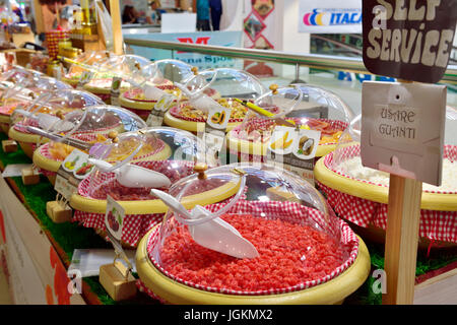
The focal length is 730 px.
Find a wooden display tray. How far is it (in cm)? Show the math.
Position in the image: (299, 297)
Endpoints: (140, 278), (360, 284)
Size in pixels = √((360 - 140)² + (284 - 278)²) = 220 px
True size ≈ 36.0 cm
Distance from the camera = focal length · true size / size in pixels = 730 · 36.0 / 220 = 119.5 cm
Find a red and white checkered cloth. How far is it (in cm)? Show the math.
Position in the image: (273, 212)
Endpoints: (151, 259), (350, 231)
Size in pixels = √((350 - 151)² + (259 - 231)²) = 201 px
True size ≈ 40.2 cm
Distance from the camera = focal length · true size / size in pixels = 730 · 40.2 / 201 = 146.0 cm
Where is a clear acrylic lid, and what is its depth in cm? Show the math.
Position in the image: (240, 214)
Endpoints: (162, 222), (327, 204)
Size in pixels = √((327 - 162)² + (222 - 204)²) = 166 px
True size ≈ 33.0 cm
Distance from the camera = focal length · true size / size in pixels = 730 · 33.0 / 166 = 145.1 cm
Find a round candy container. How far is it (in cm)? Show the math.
Position in the image: (250, 243)
Endpoints: (142, 241), (366, 247)
Size in pixels = √((366 - 142)² + (247 - 241)²) = 224 px
True size ≈ 40.1 cm
Distance from the camera = focal length · true size / size in pixels = 730 · 40.1 / 224 = 130.7 cm
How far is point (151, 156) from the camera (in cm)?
178.0
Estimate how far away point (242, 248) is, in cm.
129.6
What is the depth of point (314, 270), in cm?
125.5
